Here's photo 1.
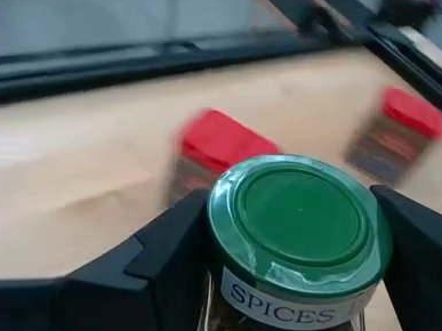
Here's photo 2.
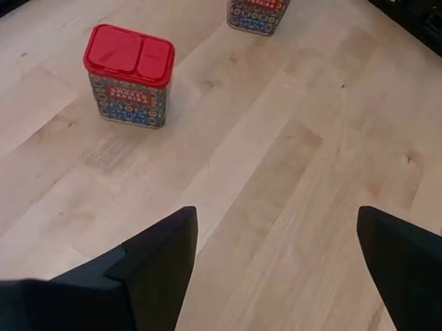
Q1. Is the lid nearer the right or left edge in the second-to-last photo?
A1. Right.

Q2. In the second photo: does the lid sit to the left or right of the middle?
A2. Left.

